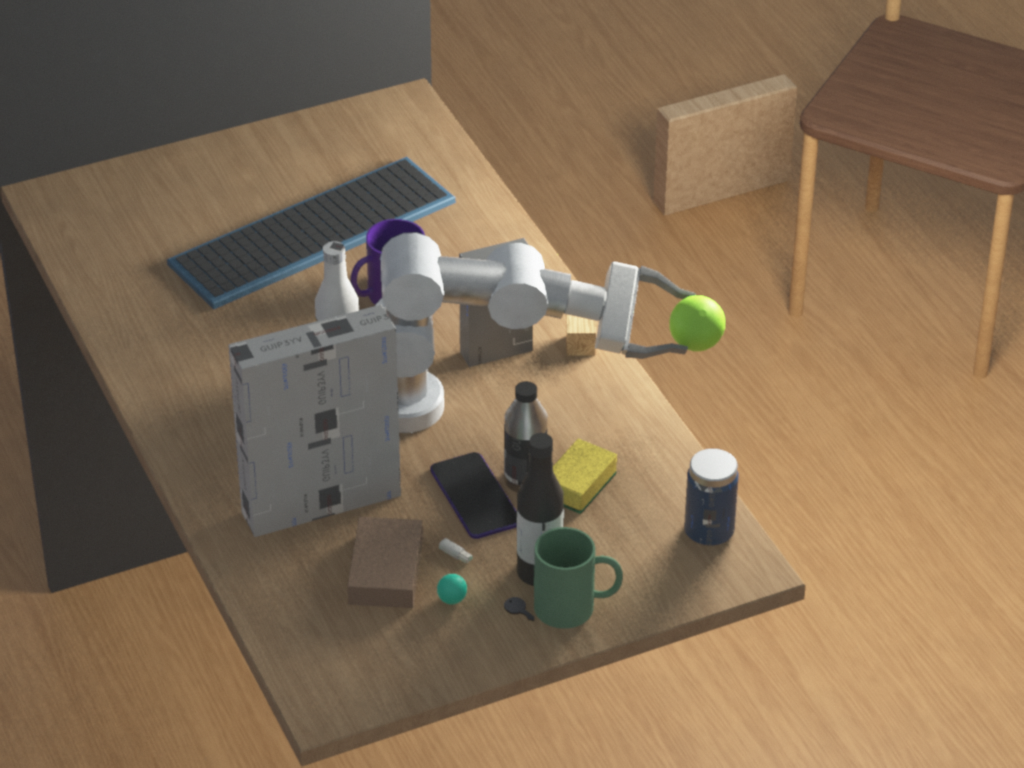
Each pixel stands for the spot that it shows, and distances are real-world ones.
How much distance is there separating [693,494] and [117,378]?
868 millimetres

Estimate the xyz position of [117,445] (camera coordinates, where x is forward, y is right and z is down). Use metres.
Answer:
(4.877, -0.664, 0.103)

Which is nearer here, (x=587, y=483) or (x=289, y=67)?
(x=587, y=483)

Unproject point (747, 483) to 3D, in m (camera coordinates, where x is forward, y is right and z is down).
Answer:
(5.240, 0.426, 0.180)

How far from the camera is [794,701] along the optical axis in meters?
4.837

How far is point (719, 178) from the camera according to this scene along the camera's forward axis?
5833mm

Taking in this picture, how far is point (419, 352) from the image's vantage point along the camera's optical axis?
3941 millimetres

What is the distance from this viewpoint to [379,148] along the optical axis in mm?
4530

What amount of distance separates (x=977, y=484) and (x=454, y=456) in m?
1.553

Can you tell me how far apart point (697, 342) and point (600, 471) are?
0.741 feet

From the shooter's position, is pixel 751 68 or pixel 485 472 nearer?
pixel 485 472

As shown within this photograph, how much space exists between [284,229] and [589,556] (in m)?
0.880

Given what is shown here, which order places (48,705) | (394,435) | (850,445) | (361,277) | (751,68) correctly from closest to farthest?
(394,435) → (361,277) → (48,705) → (850,445) → (751,68)

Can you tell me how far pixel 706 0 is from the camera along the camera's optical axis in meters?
6.427

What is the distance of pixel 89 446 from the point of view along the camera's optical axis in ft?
15.919

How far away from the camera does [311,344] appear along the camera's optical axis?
3711mm

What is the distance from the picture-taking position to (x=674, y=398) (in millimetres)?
5415
